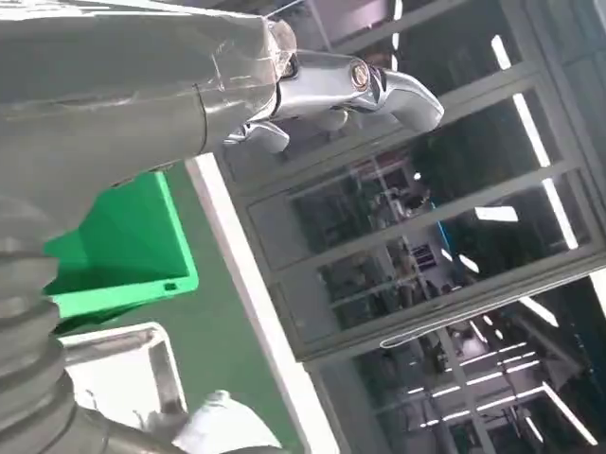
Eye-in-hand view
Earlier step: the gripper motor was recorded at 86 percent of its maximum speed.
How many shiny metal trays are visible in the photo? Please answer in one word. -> One
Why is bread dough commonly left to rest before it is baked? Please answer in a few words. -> To let it rise
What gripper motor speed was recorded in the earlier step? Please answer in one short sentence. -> The gripper motor was recorded at 86 percent of its maximum speed.
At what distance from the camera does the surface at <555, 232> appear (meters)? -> 2.38
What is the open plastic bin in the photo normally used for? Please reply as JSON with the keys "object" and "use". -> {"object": "plastic bin", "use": "holding and storing items"}
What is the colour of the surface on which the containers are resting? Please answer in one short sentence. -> The containers are resting on a green surface.
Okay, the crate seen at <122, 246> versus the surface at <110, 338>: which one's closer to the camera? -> surface at <110, 338>
